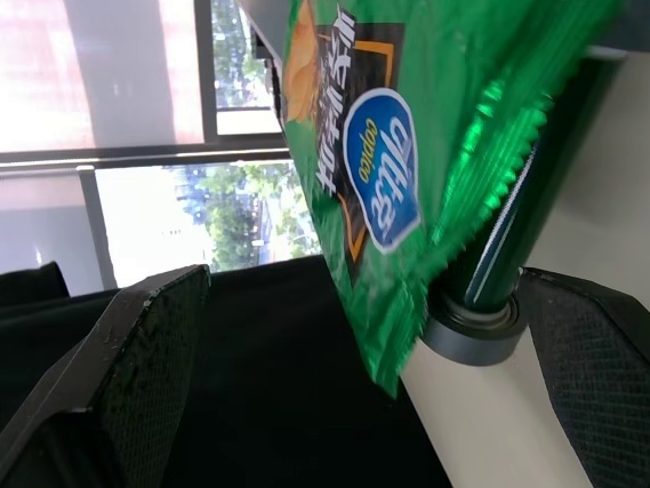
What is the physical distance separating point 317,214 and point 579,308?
0.099 m

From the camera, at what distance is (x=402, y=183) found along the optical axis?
0.314 feet

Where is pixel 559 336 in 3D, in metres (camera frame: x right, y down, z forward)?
(0.045, 0.018, 0.087)

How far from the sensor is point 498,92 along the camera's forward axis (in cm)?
6.7

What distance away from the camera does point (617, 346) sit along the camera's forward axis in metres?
0.069

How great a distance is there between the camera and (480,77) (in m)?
0.067

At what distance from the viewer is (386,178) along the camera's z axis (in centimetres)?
10.5

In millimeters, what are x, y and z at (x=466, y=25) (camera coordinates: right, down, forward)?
(21, -33, 67)

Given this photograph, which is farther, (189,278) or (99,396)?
(189,278)

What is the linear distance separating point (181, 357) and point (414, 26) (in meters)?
0.077

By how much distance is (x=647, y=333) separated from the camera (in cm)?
6.8

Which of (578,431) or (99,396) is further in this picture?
(578,431)

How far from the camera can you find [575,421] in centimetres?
8.2

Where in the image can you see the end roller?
(473,314)

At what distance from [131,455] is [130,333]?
0.018m

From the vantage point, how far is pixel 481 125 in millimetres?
71

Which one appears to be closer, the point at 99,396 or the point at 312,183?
the point at 99,396
